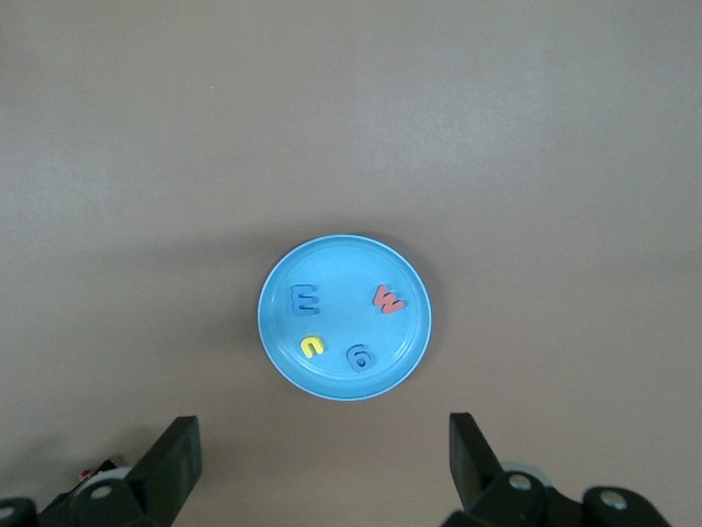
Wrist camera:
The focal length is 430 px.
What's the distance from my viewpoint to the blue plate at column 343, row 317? 50 cm, roughly.
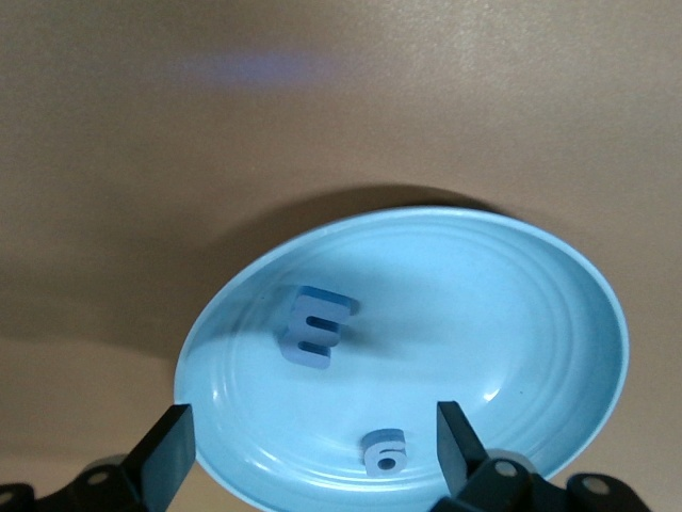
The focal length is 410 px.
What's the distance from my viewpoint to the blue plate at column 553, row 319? 19 cm, roughly.
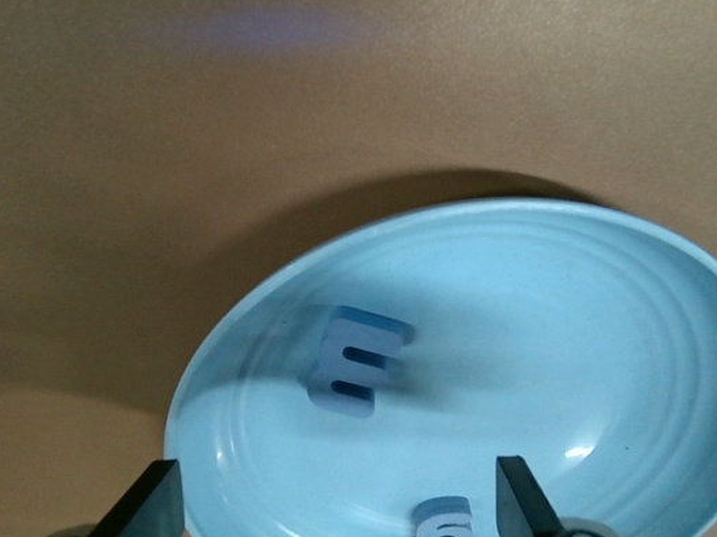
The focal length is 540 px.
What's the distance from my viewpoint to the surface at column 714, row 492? 19 cm, roughly.
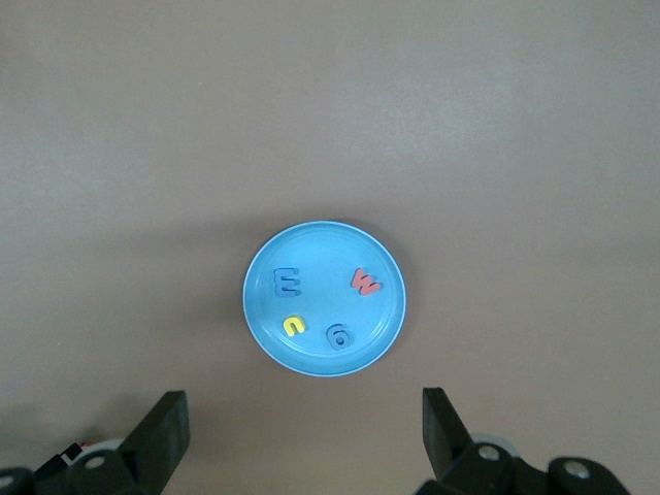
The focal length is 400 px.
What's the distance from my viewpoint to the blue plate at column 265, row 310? 51 cm, roughly.
